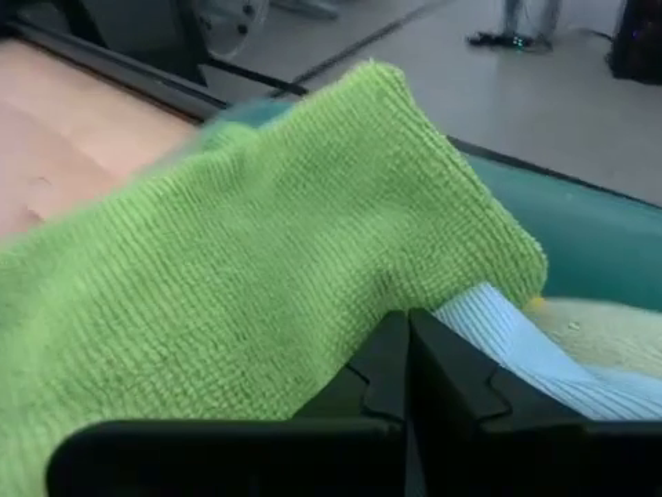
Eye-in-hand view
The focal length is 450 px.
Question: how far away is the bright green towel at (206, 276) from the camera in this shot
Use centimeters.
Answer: 11.4 cm

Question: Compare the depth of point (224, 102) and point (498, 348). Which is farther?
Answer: point (224, 102)

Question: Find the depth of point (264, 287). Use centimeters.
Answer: 11.3 cm

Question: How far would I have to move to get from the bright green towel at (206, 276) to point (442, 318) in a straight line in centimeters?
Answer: 5.9 cm

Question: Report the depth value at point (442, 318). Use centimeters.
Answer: 10.0 cm

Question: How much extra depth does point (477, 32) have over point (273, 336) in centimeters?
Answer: 227.0 cm

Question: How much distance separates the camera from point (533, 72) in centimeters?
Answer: 201.2 cm

